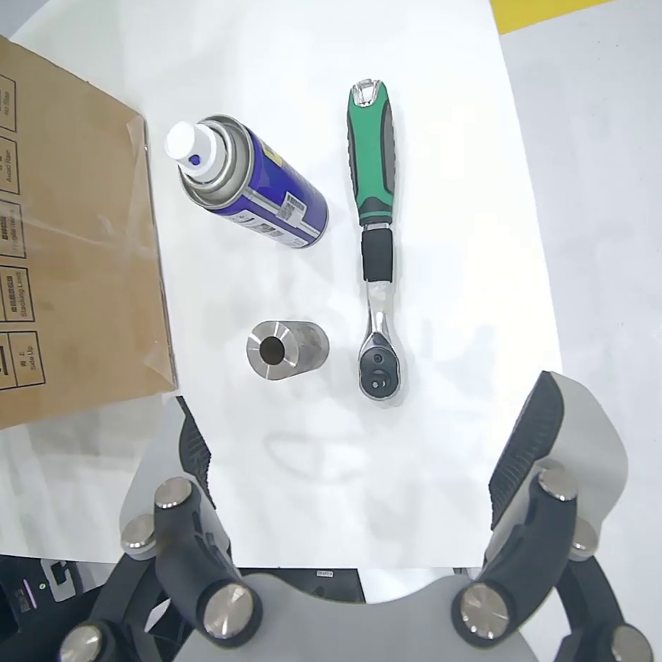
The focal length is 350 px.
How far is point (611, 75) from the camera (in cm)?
67.8
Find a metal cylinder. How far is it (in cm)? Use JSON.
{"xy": [284, 349], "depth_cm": 21.6}
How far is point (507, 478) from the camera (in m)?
0.092
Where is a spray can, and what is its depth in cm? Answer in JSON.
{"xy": [230, 172], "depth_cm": 15.6}
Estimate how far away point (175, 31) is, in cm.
25.8
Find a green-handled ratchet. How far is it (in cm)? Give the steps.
Pixel: (372, 156)
Edges: (368, 79), (383, 399)
Span in pixels = √((383 − 368)² + (399 − 79)²) = 320 px
Real span ≈ 20.6 cm
Distance from the camera = focal length × real span ÷ span in pixels = 350 × 20.6 ÷ 320 = 22.5 cm
